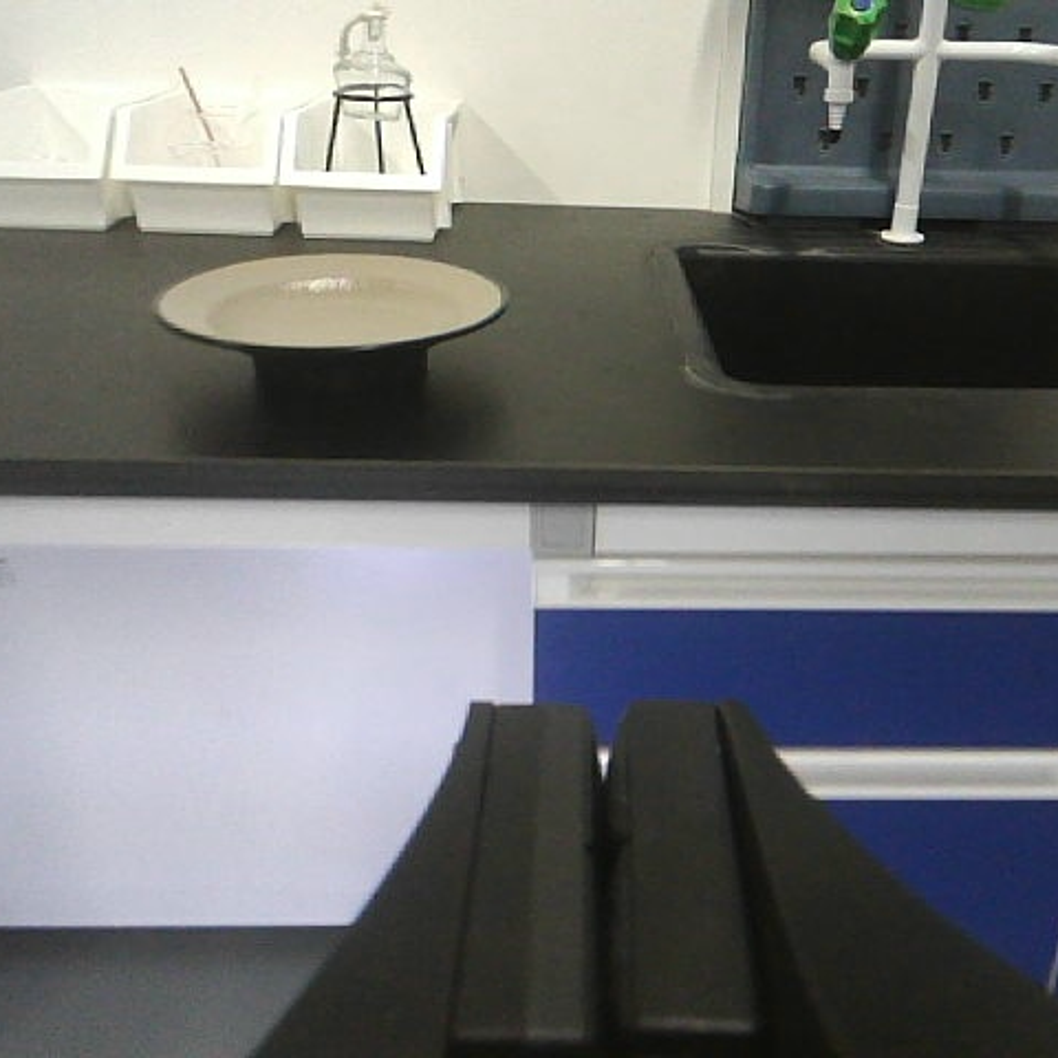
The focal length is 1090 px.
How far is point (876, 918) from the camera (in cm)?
8.0
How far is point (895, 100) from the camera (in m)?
1.238
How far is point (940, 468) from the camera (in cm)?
64.2
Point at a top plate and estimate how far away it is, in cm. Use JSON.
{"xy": [351, 303], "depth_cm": 77.9}
